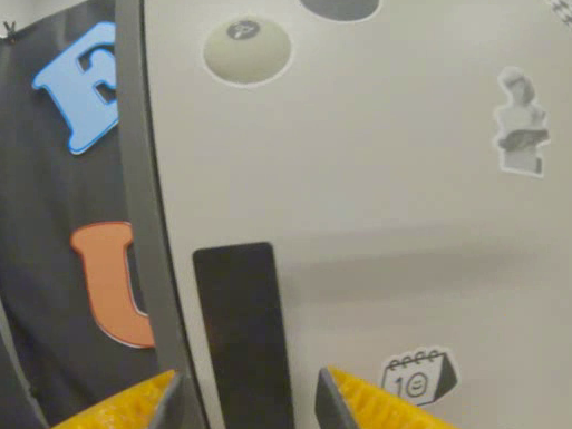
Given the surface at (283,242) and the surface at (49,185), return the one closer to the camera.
surface at (283,242)
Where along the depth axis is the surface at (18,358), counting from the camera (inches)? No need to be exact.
29
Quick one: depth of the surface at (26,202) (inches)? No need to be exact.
30
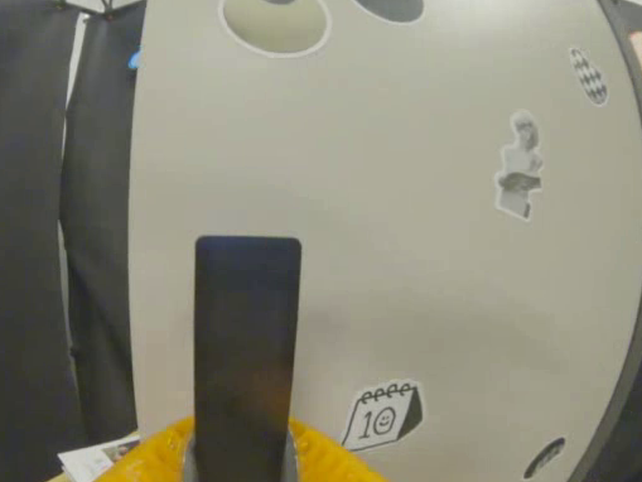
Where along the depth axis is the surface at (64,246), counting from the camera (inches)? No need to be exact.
38
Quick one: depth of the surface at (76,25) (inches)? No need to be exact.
38
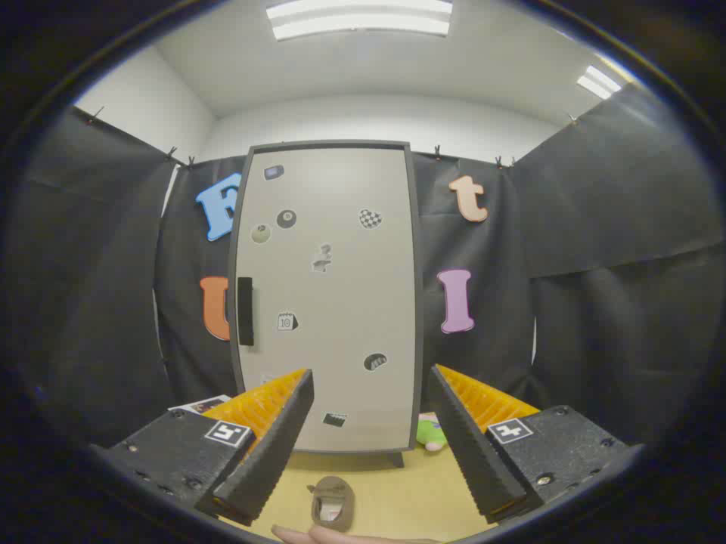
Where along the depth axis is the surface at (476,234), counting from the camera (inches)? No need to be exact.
44
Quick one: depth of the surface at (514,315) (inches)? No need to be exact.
38
